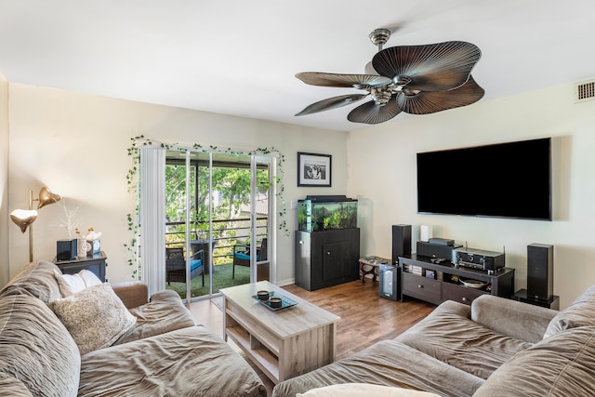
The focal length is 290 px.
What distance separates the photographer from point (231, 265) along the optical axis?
4398 mm

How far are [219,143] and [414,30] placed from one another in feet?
9.15

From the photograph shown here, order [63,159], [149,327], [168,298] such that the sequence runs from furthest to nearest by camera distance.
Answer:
[63,159], [168,298], [149,327]

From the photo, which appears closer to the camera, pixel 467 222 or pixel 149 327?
pixel 149 327

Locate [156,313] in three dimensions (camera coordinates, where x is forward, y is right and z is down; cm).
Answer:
(234, -114, 93)

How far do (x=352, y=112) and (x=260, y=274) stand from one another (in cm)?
299

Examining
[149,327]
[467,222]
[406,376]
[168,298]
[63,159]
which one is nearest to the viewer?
[406,376]

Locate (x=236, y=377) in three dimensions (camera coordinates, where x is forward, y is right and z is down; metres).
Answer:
(1.51, -0.32, 0.93)

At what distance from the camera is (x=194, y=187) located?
3.91 meters

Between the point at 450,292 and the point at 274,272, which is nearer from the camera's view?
the point at 450,292

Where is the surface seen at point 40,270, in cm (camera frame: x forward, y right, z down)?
(210, -186, 52)

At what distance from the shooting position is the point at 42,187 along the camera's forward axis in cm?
298

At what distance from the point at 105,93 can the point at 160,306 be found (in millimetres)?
2371

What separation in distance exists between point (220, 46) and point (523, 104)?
3.19m

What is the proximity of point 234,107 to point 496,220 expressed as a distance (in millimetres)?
3440

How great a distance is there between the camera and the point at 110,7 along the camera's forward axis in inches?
66.5

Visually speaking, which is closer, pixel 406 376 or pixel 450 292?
pixel 406 376

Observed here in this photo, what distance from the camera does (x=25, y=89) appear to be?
2.91 metres

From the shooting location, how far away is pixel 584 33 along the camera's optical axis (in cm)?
198

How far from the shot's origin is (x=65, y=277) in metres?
2.14

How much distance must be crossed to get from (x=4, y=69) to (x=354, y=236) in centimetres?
443

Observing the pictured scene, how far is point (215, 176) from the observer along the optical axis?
13.2ft

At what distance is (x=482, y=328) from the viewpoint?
2.09 metres
